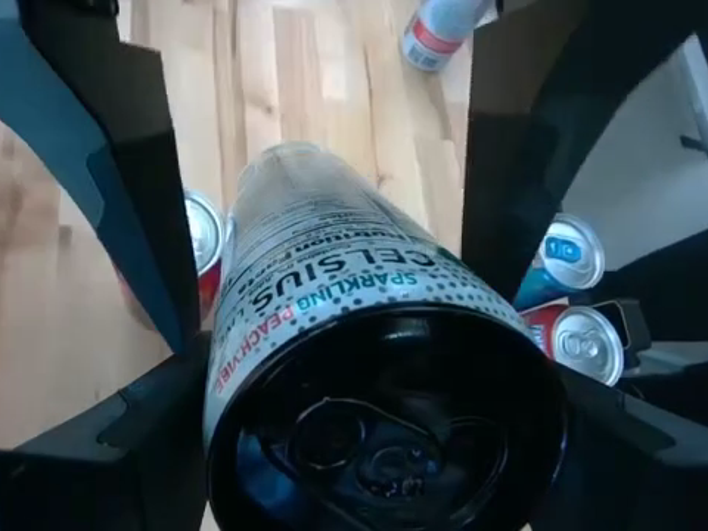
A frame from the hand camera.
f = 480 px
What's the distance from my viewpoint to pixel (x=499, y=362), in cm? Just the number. 6.8
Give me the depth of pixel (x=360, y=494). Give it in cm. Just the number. 7.2
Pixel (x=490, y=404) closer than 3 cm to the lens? No.
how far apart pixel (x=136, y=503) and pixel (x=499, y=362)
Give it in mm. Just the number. 52
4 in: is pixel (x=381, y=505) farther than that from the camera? No.
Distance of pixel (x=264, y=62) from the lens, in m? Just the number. 0.446
